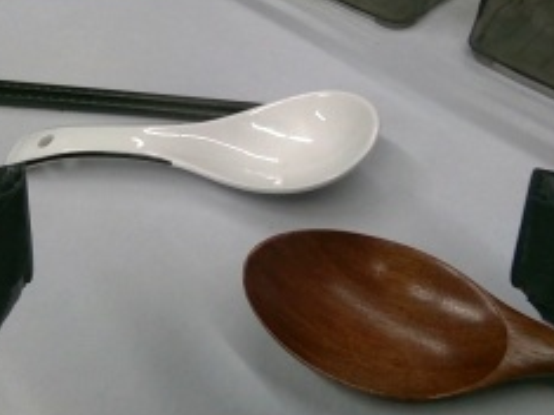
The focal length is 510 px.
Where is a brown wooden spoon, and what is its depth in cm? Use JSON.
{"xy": [373, 312], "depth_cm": 13.0}
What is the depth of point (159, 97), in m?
0.205
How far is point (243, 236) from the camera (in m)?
0.160
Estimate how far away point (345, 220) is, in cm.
16.1
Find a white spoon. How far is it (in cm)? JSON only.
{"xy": [284, 147], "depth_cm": 17.0}
